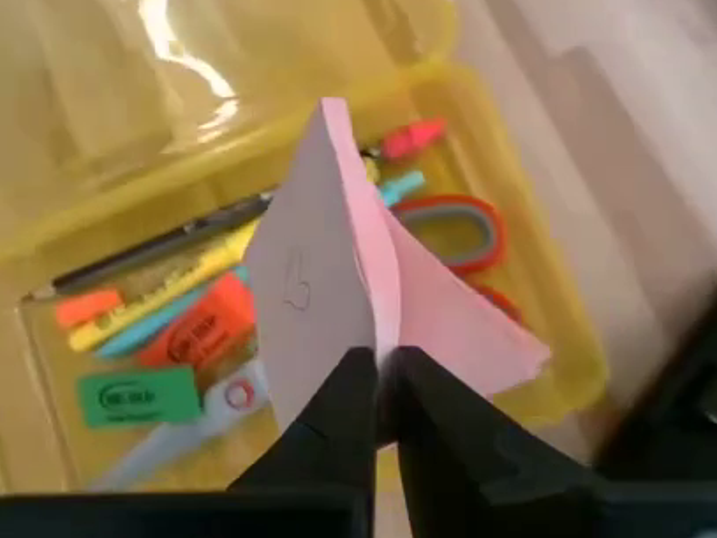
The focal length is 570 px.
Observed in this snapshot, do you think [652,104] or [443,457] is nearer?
[443,457]

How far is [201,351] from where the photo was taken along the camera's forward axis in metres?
0.21

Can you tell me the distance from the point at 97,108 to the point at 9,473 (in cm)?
15.6

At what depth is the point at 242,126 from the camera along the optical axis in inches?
9.25

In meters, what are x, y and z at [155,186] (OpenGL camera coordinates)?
(-0.085, 0.035, -0.234)

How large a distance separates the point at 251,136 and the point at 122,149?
0.183 feet

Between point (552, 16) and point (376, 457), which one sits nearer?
point (376, 457)

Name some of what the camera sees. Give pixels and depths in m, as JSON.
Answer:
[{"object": "yellow pencil", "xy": [184, 281], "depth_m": 0.213}, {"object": "teal pen", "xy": [170, 313], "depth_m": 0.215}]

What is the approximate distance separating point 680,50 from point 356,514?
251mm

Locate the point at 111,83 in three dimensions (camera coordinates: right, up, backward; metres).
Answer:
(-0.107, 0.080, -0.241)

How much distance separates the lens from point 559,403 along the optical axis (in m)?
0.20

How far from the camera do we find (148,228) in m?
0.23

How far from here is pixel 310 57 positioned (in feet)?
0.78

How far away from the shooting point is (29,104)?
0.24 m

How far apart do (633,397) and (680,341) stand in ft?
0.09

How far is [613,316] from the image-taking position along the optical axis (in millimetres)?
213

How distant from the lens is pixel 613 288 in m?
0.21

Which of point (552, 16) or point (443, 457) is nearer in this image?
point (443, 457)
